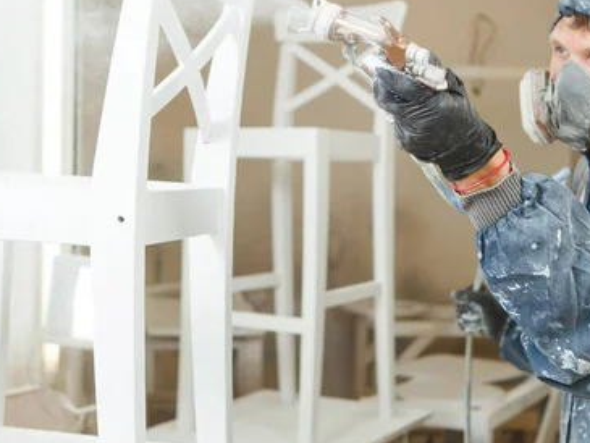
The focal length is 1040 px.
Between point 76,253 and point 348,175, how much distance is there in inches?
29.5

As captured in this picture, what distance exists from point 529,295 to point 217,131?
55cm

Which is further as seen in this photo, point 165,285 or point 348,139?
point 165,285

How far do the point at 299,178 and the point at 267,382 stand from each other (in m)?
0.55

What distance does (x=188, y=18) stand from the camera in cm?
257

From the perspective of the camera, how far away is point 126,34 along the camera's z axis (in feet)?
3.91

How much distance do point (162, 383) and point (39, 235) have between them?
1.55m

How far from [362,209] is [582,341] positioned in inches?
66.0

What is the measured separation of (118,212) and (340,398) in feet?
5.38

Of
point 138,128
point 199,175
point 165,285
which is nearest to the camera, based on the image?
point 138,128

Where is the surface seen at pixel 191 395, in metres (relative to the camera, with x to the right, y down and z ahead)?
(-0.23, 0.38, 2.29)

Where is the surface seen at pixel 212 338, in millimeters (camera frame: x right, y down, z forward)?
(-112, 160, 1416)

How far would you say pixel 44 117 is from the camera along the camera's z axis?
2568 mm

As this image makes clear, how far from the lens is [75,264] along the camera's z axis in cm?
241

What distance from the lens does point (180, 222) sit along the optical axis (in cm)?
132

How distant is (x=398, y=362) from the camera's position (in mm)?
2837

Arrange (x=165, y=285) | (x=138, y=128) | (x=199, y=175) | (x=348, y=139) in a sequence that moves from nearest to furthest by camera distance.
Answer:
(x=138, y=128) → (x=199, y=175) → (x=348, y=139) → (x=165, y=285)

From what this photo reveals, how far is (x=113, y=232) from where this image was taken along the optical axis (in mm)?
1185

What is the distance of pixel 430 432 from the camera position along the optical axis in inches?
106

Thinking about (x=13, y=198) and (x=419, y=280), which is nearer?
(x=13, y=198)

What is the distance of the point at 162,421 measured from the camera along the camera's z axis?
8.80 ft

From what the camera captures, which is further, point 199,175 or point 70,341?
point 70,341
